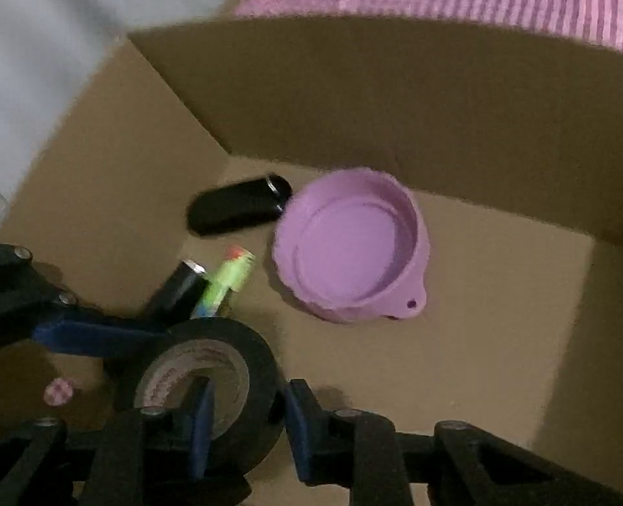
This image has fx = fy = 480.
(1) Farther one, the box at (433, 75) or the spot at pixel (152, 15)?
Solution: spot at pixel (152, 15)
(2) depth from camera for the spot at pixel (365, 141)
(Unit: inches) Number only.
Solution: 9.3
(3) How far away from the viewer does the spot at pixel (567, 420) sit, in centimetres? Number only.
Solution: 18.1
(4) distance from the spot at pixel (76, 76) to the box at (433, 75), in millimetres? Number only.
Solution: 1165
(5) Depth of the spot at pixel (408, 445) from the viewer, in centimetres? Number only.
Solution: 9.0
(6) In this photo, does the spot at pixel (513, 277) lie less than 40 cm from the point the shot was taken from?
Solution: Yes.
